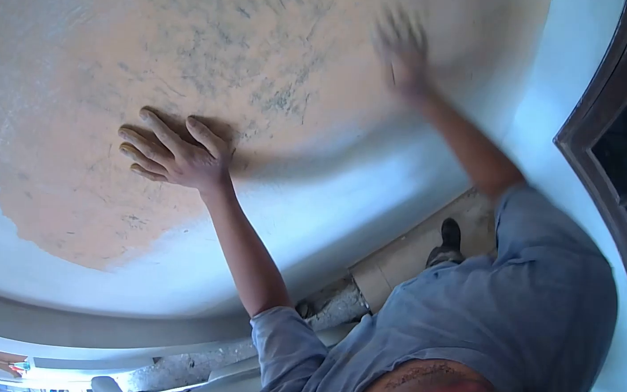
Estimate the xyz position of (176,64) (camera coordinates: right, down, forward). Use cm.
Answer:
(-14.9, -14.1, 24.3)

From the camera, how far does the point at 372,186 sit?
731mm

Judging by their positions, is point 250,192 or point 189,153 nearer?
point 189,153

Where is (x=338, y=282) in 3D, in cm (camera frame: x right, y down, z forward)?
(15.8, 55.7, 168.2)

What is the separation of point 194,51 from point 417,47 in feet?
1.012

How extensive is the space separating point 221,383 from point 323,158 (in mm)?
1172

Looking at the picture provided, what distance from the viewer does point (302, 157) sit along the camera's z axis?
0.488 m

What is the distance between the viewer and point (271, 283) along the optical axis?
1.377 ft

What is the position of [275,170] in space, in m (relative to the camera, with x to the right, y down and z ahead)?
(-0.068, -0.045, 0.488)

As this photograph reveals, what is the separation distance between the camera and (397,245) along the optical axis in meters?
1.478

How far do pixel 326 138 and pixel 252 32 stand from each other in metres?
0.249

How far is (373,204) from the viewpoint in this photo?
882 millimetres

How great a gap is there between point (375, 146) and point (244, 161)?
280 mm

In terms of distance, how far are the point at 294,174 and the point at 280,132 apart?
0.127 meters

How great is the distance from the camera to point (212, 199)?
38.6cm

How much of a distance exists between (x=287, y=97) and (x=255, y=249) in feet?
0.774

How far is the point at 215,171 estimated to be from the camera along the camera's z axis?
1.154 feet

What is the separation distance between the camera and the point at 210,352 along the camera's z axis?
6.763 ft

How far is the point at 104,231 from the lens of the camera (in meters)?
0.388
